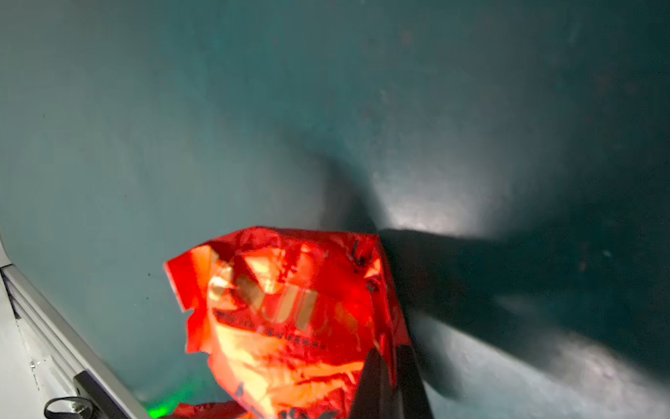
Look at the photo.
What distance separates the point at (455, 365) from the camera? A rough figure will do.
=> Around 111mm.
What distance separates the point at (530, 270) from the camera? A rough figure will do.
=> Around 88mm.
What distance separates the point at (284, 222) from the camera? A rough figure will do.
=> Around 140mm.
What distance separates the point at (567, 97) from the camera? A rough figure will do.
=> Around 71mm.
